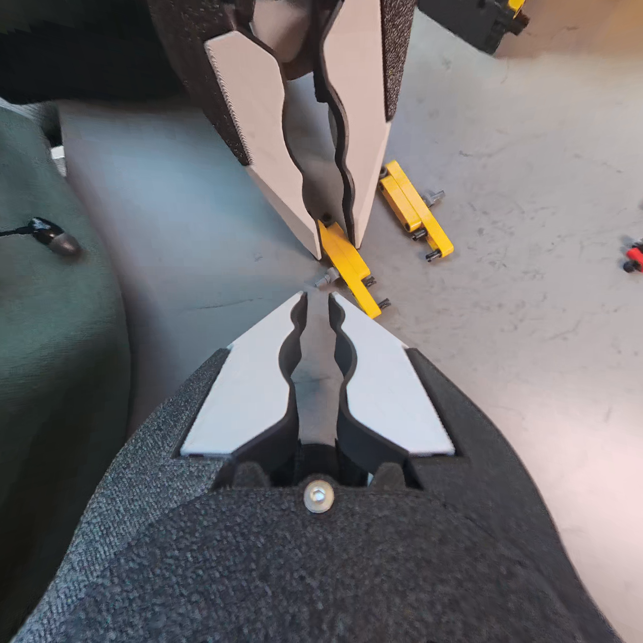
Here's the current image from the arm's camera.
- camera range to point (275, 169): 12.5 cm
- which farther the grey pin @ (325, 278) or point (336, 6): the grey pin @ (325, 278)
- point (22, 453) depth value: 10.5 cm
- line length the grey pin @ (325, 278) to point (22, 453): 15.5 cm
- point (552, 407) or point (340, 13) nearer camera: point (340, 13)
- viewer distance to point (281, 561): 4.3 cm
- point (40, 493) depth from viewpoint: 11.4 cm
